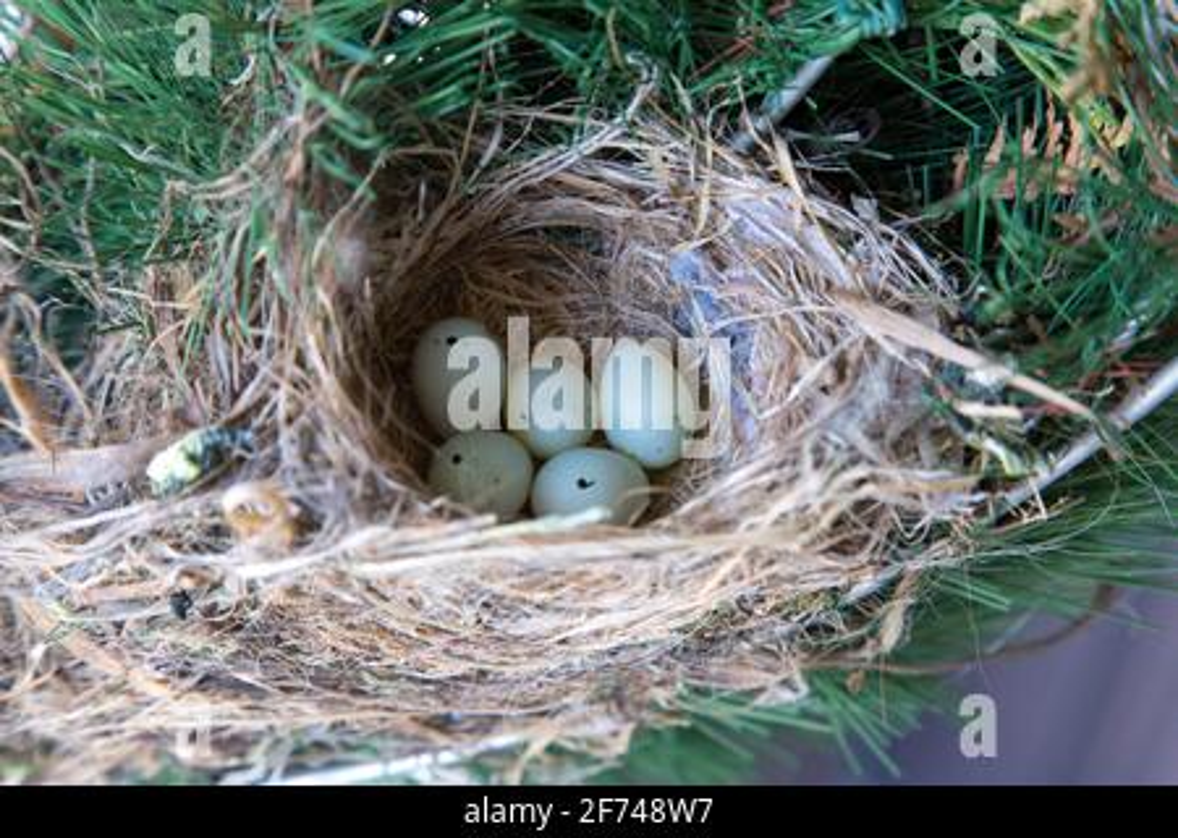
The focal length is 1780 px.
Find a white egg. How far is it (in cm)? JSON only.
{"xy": [645, 404], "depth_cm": 25.5}
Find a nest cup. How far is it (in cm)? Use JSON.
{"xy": [705, 511], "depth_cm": 23.0}
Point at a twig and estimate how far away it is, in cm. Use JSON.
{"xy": [784, 103], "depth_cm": 24.4}
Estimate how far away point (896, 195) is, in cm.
25.6
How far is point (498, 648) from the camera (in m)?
0.24
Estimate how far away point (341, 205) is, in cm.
22.9
